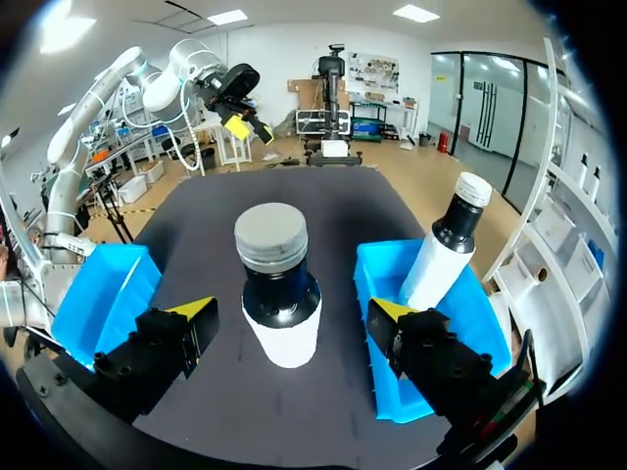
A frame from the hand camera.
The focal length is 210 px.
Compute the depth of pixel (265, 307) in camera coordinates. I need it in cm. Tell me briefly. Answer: From the viewpoint of this photo, pixel (265, 307) is 13.0 cm away.
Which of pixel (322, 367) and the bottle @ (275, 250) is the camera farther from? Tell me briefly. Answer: Between pixel (322, 367) and the bottle @ (275, 250), the greater distance from the camera belongs to pixel (322, 367).
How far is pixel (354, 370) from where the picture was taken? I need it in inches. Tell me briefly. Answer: From the viewpoint of this photo, pixel (354, 370) is 8.0 in away.
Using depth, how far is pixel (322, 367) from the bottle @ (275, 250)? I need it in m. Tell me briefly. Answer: The straight-line distance between pixel (322, 367) and the bottle @ (275, 250) is 0.195 m.
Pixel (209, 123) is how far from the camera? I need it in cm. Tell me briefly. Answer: Seen from the camera, pixel (209, 123) lies at a depth of 192.2 cm.
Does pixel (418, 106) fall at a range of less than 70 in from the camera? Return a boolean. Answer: False
